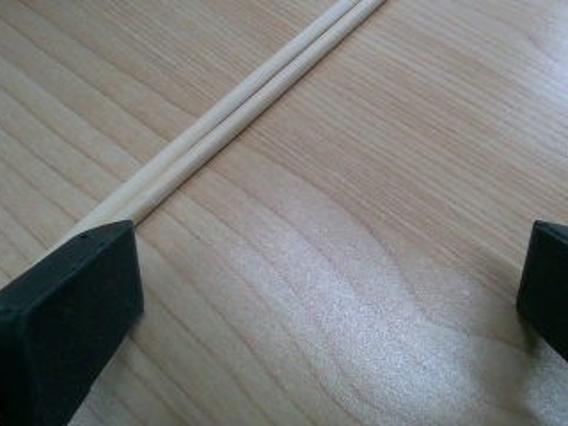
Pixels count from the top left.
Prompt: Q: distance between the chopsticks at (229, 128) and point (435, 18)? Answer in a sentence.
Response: The segment joining the chopsticks at (229, 128) and point (435, 18) has a length of 0.090 metres.

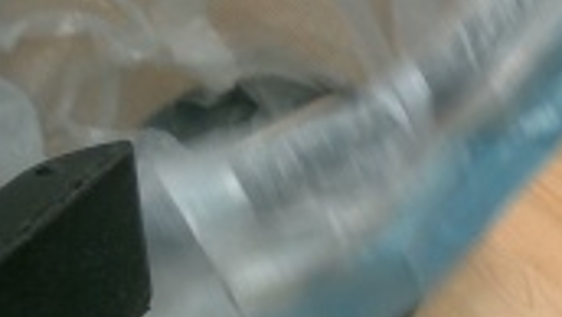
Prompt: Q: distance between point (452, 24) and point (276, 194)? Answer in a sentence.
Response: The segment joining point (452, 24) and point (276, 194) has a length of 0.044 metres.

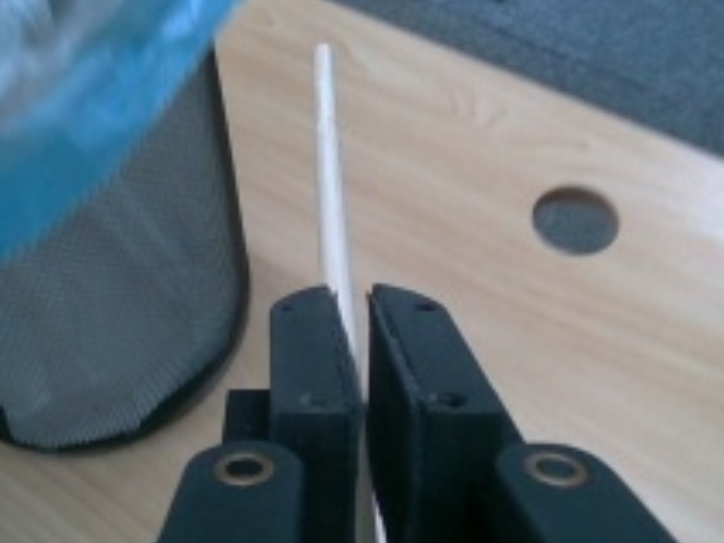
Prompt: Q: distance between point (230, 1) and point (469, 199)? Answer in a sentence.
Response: The segment joining point (230, 1) and point (469, 199) has a length of 0.287 metres.

